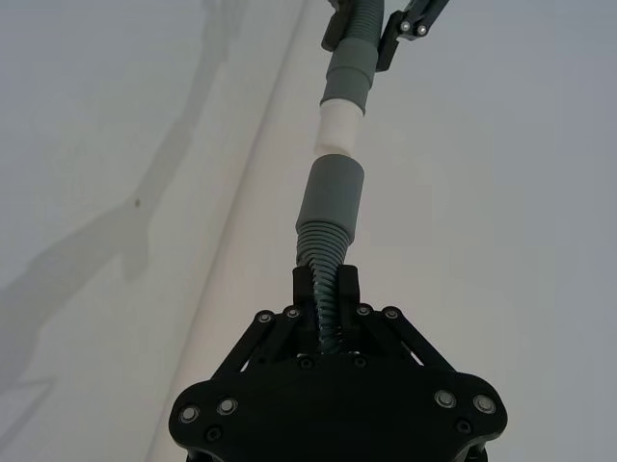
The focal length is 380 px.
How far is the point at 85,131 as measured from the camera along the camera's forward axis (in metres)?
0.20

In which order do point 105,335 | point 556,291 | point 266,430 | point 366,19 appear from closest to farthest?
point 266,430
point 366,19
point 105,335
point 556,291

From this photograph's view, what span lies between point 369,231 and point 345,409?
0.38m

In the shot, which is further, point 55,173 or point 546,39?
point 546,39

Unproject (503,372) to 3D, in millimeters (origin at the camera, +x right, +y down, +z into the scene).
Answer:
(219, 161, 427)

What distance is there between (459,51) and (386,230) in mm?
241

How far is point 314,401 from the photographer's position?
101 mm

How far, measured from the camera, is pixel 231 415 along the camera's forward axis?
0.10 meters

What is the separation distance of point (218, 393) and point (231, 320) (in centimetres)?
39.5

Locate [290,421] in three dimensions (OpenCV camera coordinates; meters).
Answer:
(-0.005, 0.049, 0.097)

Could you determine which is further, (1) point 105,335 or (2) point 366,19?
(1) point 105,335

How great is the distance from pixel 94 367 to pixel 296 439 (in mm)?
233

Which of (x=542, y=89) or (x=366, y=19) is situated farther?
(x=542, y=89)

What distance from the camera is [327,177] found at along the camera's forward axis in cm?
16.9

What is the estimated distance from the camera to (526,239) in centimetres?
43.8

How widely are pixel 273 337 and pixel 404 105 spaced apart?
0.41 meters

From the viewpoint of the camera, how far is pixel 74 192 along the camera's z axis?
0.21 metres

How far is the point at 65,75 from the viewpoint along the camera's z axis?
0.19 m

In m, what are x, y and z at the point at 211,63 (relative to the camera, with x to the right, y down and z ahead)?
(-0.080, -0.136, 0.304)

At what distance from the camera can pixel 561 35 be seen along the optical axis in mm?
446

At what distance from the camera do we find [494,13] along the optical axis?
462 mm

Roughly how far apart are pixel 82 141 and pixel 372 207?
336 mm

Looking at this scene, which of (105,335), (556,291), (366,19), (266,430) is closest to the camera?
(266,430)
